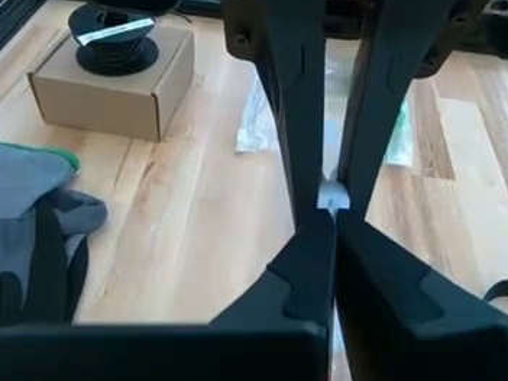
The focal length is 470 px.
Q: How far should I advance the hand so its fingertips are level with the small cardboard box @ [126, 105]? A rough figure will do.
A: 27 centimetres
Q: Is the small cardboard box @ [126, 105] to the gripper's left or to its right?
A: Left
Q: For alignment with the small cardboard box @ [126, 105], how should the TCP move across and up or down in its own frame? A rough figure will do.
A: Left by 15 centimetres and down by 4 centimetres
